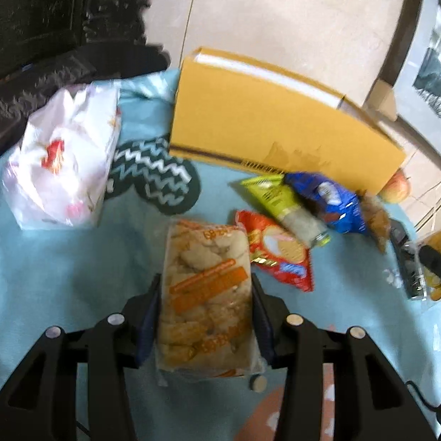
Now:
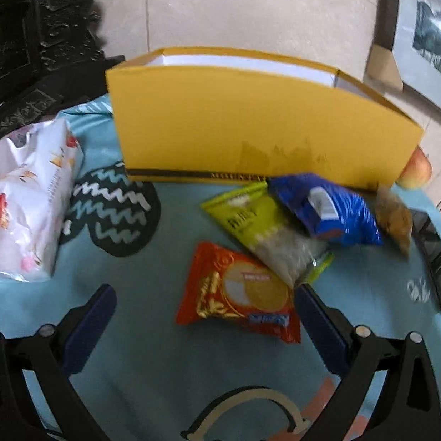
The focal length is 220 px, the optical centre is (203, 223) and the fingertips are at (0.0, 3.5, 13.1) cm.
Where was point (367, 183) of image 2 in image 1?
[357, 189]
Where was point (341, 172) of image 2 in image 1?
[339, 177]
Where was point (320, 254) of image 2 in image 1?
[323, 232]
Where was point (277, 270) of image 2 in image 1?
[298, 235]
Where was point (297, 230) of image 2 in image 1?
[309, 211]
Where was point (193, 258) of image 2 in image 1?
[234, 220]
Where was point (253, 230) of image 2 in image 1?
[281, 205]
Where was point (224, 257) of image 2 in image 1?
[262, 220]
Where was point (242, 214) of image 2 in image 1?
[273, 193]
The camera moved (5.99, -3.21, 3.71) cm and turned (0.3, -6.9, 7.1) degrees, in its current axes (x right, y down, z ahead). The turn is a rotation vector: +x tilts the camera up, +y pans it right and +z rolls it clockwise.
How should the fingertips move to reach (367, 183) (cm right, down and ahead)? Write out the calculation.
In image 1: (357, 189)
Lens distortion: too large to triangulate
Estimated depth ≈ 20.2 cm
Right of the camera ≈ 19.2 cm
Down from the camera ≈ -4.6 cm
From the fingertips = (right, down, depth) − fingertips = (19.2, -4.6, 20.2) − (0.0, 3.5, 13.1) = (19.2, -8.1, 7.1) cm
Between the fingers? no
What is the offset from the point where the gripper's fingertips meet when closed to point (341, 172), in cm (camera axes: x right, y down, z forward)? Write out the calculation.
In image 1: (339, 177)
Lens distortion: too large to triangulate
Estimated depth ≈ 19.4 cm
Right of the camera ≈ 14.5 cm
Down from the camera ≈ -5.3 cm
From the fingertips = (right, down, depth) − fingertips = (14.5, -5.3, 19.4) − (0.0, 3.5, 13.1) = (14.5, -8.8, 6.3) cm
Between the fingers? no
